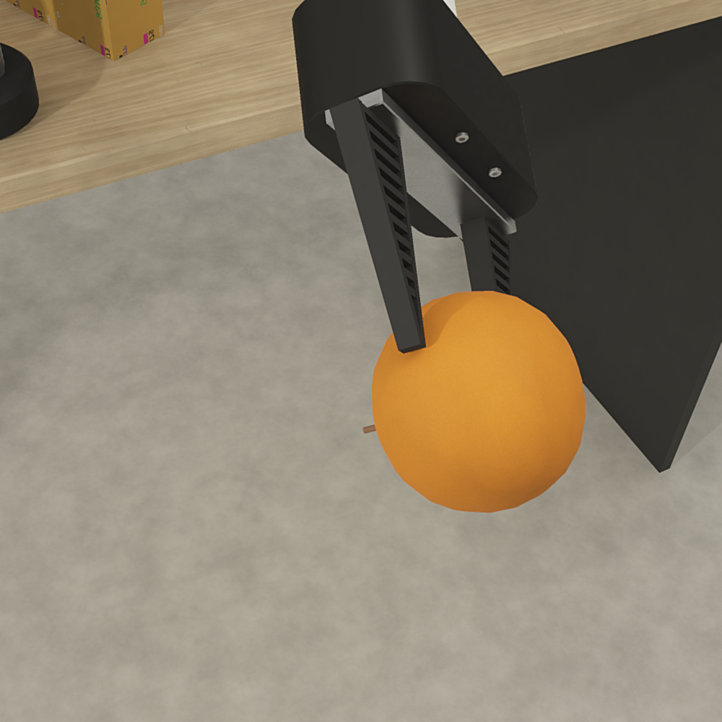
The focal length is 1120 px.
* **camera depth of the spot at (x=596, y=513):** 1.61 m.
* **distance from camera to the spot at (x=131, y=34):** 0.89 m.
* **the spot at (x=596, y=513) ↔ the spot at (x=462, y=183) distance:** 1.24 m.
